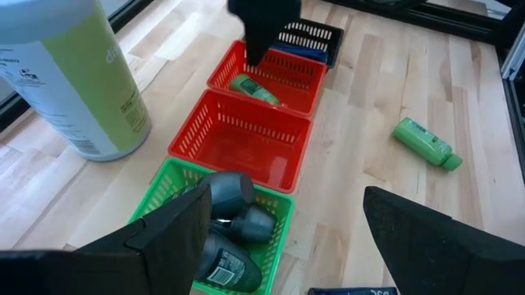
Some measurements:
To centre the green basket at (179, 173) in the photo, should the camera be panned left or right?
left
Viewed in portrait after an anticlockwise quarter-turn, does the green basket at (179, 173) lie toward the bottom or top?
bottom
